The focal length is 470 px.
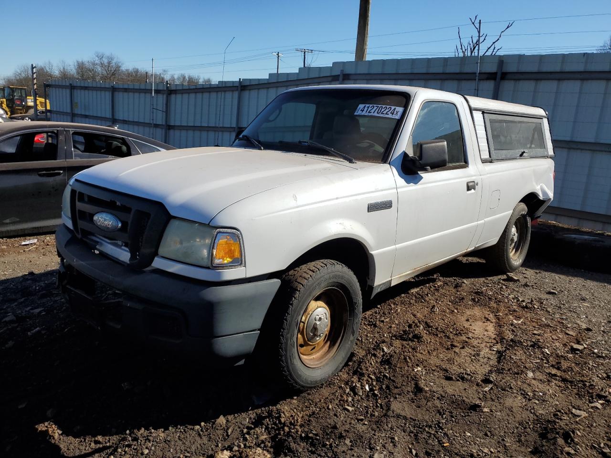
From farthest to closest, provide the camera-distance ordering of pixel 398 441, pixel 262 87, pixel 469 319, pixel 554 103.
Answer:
pixel 262 87 > pixel 554 103 > pixel 469 319 > pixel 398 441

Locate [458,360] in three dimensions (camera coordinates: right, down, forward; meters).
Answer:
(1.15, 1.00, 3.56)

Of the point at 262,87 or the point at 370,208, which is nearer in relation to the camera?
the point at 370,208

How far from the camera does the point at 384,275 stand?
354 cm

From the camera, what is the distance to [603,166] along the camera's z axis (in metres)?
8.53

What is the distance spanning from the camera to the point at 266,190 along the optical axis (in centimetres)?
267

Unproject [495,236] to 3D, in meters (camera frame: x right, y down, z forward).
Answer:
(2.08, 0.09, 5.15)

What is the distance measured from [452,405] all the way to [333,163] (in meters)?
1.78

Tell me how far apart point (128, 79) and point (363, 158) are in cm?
6801

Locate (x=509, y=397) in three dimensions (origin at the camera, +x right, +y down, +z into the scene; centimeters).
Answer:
(133, 110, 306)

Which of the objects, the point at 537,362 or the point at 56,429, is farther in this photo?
the point at 537,362

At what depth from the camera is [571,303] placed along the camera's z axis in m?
4.96

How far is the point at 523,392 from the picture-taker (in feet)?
10.3

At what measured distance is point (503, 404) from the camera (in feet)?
9.78

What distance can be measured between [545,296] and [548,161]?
188 centimetres

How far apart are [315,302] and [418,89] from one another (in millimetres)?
2075

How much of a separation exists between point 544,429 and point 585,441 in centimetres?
21

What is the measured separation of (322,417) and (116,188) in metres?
1.84

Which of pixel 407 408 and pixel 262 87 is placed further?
pixel 262 87

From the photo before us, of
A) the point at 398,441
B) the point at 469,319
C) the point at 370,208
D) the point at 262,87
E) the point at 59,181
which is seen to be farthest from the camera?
the point at 262,87

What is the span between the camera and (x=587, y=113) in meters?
8.55

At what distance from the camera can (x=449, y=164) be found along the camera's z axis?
4.15 metres

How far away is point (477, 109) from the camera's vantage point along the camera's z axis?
4691mm
